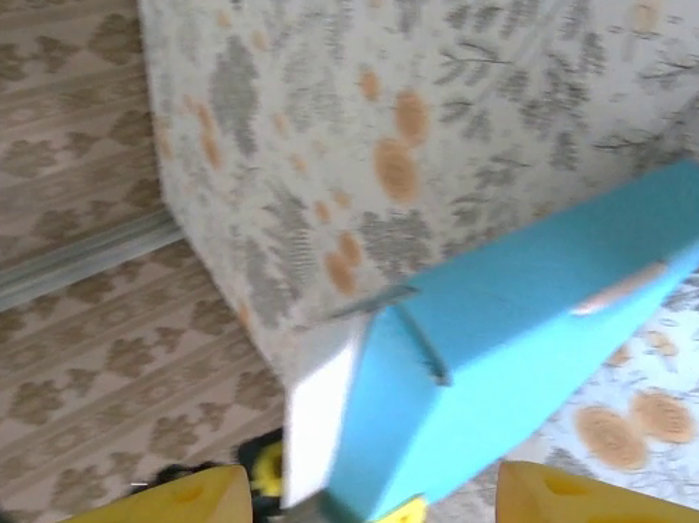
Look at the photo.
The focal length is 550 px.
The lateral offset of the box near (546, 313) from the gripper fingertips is 4.6 centimetres to the right.
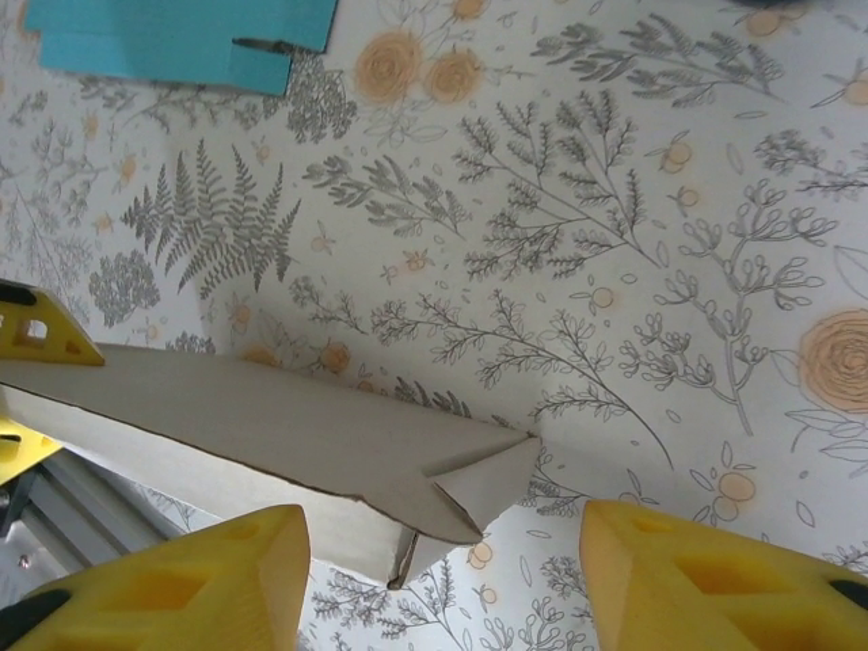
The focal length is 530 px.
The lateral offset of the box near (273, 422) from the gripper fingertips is 5.3 centimetres to the left.
